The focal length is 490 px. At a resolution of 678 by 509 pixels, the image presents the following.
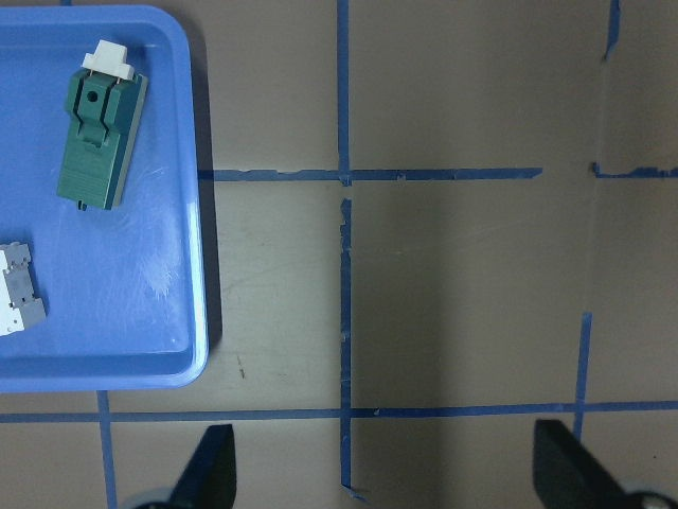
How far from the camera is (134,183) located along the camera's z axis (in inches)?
17.63

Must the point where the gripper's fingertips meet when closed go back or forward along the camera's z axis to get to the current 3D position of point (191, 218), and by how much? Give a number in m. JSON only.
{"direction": "forward", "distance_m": 0.273}

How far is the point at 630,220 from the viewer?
0.473 m

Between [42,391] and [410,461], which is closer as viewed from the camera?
[42,391]

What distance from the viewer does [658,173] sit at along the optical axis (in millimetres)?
465

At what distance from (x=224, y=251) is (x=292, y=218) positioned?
2.84 inches

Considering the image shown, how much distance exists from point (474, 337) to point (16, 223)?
0.446m

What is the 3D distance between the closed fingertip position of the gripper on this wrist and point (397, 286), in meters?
0.320

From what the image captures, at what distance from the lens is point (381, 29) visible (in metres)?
0.435

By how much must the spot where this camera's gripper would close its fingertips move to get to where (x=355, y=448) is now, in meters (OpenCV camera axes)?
(0.001, 0.139, 0.344)

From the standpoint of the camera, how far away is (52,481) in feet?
1.641

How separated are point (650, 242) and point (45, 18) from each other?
57.7 cm

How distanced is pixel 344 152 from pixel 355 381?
0.225m

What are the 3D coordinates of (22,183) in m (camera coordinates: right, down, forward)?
(-0.289, -0.066, 0.444)

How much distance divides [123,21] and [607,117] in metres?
0.432

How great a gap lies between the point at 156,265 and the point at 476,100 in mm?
334

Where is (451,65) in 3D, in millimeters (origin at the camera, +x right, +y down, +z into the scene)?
(99, -172, 442)

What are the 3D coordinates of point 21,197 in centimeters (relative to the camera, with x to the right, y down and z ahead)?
(-29.2, -5.4, 44.6)

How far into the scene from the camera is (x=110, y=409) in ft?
1.603

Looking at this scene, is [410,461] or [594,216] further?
[410,461]

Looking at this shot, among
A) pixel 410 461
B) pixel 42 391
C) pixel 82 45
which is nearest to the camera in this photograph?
pixel 82 45

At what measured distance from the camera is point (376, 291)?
0.476 meters

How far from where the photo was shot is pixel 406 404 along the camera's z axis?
498 millimetres

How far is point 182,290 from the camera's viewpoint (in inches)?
18.41

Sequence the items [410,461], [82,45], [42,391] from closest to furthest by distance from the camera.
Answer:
1. [82,45]
2. [42,391]
3. [410,461]

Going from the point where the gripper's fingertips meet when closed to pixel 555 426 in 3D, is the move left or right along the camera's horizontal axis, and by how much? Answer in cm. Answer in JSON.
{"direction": "right", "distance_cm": 4.7}

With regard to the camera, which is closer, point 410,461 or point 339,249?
point 339,249
